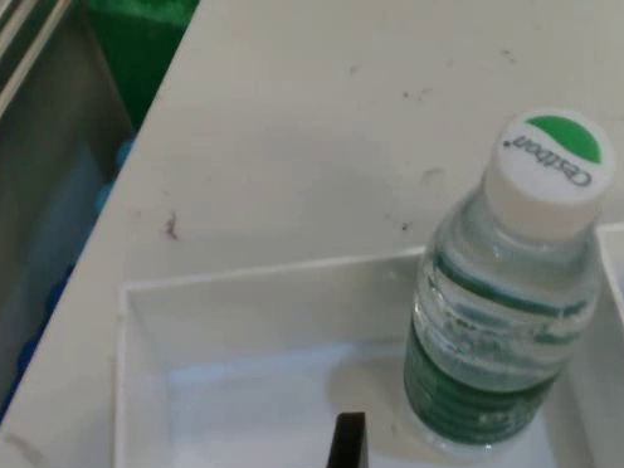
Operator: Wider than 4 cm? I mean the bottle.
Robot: yes
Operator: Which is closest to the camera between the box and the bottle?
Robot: bottle
